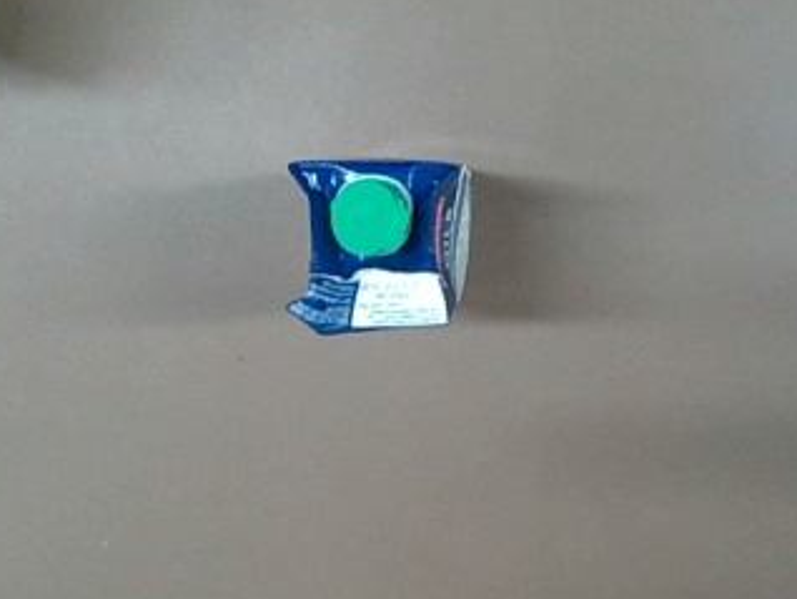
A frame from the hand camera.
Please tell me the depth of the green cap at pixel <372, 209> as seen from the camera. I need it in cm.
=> 38.6 centimetres
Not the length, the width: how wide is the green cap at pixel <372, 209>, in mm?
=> 32 millimetres
